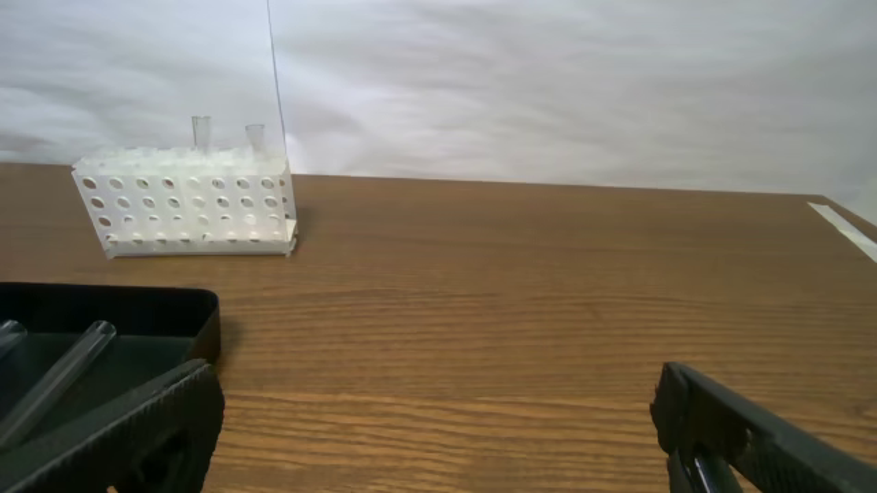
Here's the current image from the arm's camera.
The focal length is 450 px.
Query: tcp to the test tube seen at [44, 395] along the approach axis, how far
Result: 129 mm.
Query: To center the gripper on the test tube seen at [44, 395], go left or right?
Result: Left.
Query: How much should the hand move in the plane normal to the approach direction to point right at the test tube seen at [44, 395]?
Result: 254 mm left; 143 mm down.
